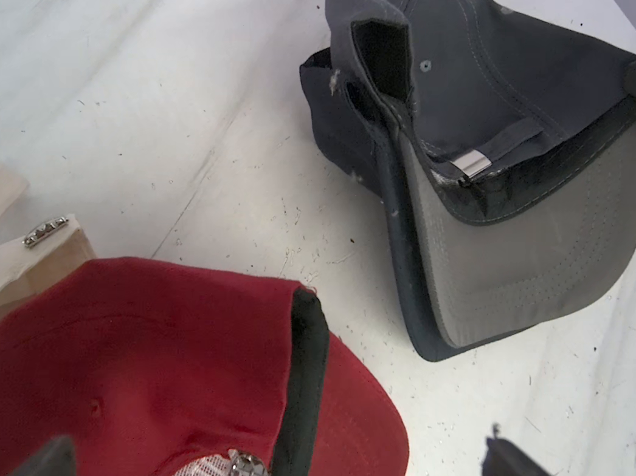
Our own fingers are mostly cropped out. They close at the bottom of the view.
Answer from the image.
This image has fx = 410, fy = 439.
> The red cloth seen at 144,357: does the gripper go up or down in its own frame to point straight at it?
down
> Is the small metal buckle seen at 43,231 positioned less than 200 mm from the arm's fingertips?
yes
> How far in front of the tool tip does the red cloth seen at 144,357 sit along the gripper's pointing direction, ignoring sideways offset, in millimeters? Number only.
70
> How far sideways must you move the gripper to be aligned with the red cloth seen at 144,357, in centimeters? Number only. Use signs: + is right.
-5.8
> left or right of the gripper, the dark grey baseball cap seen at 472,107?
right
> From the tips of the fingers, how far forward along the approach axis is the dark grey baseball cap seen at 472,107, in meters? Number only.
0.223
